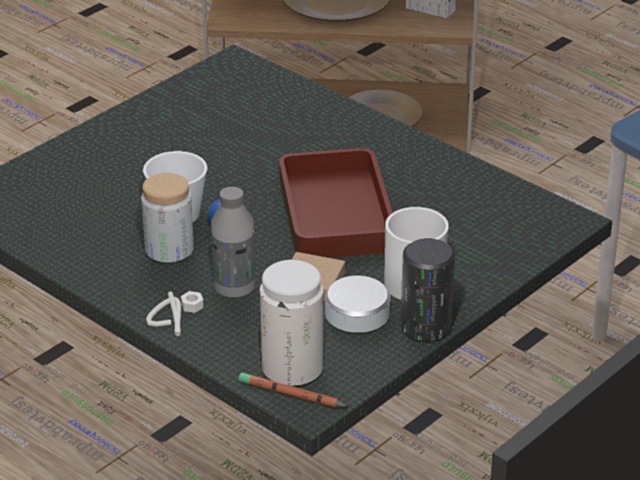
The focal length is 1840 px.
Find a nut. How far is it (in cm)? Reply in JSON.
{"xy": [192, 302], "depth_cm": 240.7}
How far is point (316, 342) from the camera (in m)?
2.26
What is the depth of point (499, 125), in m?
4.10
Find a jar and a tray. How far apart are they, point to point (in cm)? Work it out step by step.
Jar: pixel (167, 217), depth ≈ 245.1 cm
Tray: pixel (335, 202), depth ≈ 261.4 cm
Difference across the image ≈ 22.6 cm
Depth difference = 261.4 - 245.1 = 16.3 cm
Straight-line distance = sqrt(difference across the image^2 + depth difference^2) = sqrt(22.6^2 + 16.3^2) = 27.9 cm
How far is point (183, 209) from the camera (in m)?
2.46
